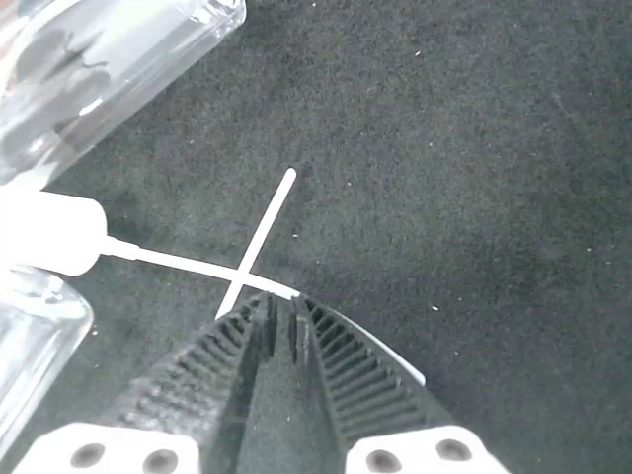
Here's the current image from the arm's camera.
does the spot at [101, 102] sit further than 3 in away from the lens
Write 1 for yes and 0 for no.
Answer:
1
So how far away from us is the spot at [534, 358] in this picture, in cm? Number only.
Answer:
13.8
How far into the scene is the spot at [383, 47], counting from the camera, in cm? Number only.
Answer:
15.1
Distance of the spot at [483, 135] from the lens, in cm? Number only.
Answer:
14.5
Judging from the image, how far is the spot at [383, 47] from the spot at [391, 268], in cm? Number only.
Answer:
7.4
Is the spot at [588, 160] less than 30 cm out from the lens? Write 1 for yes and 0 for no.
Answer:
1
